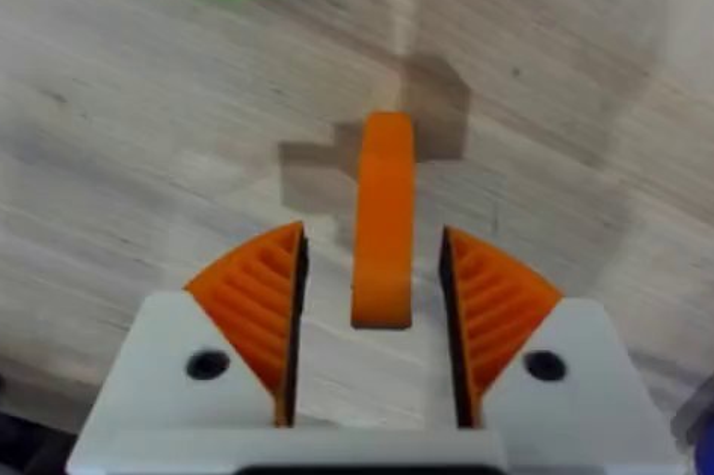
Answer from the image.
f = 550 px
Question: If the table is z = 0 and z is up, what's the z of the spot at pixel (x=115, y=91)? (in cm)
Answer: 0.0 centimeters

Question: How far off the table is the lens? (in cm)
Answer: 22.7 centimeters

